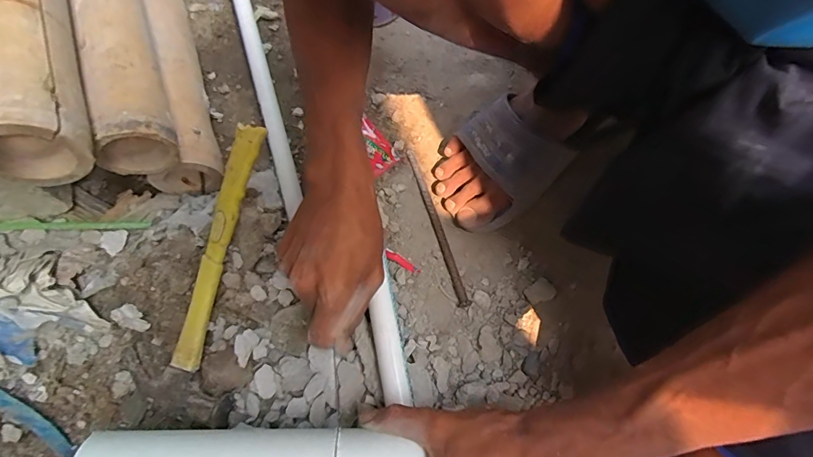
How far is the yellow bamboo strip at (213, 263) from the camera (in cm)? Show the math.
Opposite edges: (252, 125), (182, 369)
Physical size ≈ 23.3 cm
Apparent size = √((252 − 182)² + (369 − 125)²) = 254 px
Focal length ≈ 430 px
Depth = focal length × physical size / apparent size = 430 × 23.3 / 254 = 39.4 cm
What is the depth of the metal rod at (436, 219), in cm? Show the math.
Opposite edges: (409, 149), (465, 308)
Physical size ≈ 18.8 cm
Apparent size = √((465 − 409)² + (308 − 149)²) = 169 px
Depth = focal length × physical size / apparent size = 430 × 18.8 / 169 = 47.8 cm
